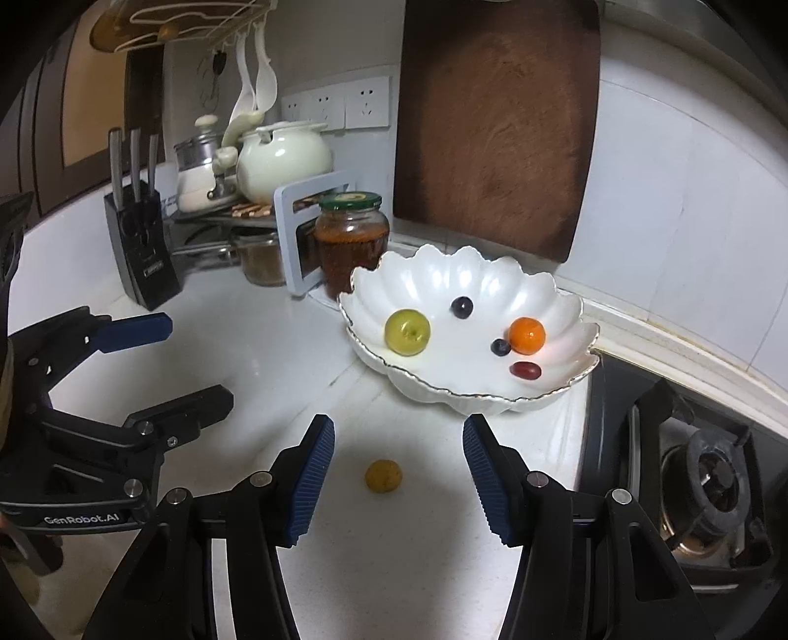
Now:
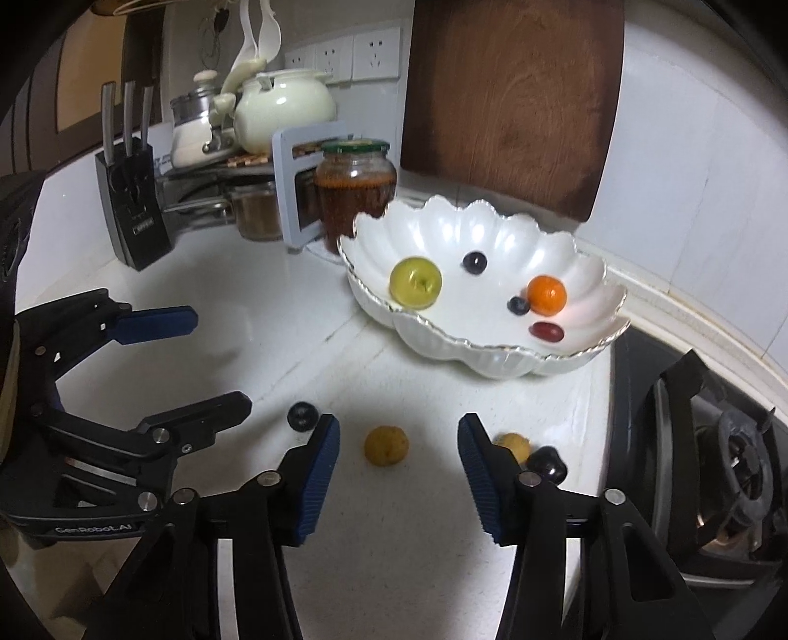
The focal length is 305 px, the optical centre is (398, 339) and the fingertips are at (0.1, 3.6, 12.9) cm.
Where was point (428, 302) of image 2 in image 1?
[418, 349]
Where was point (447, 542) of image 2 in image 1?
[435, 553]
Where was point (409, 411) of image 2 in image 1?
[402, 447]
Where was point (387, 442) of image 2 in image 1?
[384, 474]
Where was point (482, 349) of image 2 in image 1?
[460, 396]
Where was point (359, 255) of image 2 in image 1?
[356, 307]
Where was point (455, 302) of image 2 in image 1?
[443, 347]
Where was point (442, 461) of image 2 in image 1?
[431, 488]
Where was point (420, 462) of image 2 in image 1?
[412, 489]
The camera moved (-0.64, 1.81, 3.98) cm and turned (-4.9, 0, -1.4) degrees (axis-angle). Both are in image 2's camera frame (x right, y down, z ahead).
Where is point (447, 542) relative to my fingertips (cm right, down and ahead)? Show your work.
Same point in image 1: (435, 553)
Lens distortion: too large to triangulate
Depth ~ 14.7 cm
Right of the camera ~ 2.9 cm
Down from the camera ~ 11.9 cm
From the fingertips = (right, down, depth) - fingertips = (2.9, 11.9, 14.7) - (0.1, 3.6, 12.9) = (2.8, 8.3, 1.8) cm
Between the fingers? no
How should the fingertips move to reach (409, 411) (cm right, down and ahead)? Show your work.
Same point in image 1: (402, 447)
Lens distortion: small
Without the rotation = (402, 447) rotated by (4.9, 0, 1.4) degrees = (400, 419)
Shift in x = 400 - 409 = -9 px, too small to triangulate
Depth ~ 21.7 cm
Right of the camera = (x - centre x) * depth / focal length = (409 - 398) * 21.7 / 305 = 0.8 cm
Down from the camera = (y - centre y) * depth / focal length = (411 - 339) * 21.7 / 305 = 5.1 cm
From the fingertips = (right, down, depth) - fingertips = (0.8, 5.1, 21.7) - (0.1, 3.6, 12.9) = (0.7, 1.5, 8.8) cm
Between the fingers? no
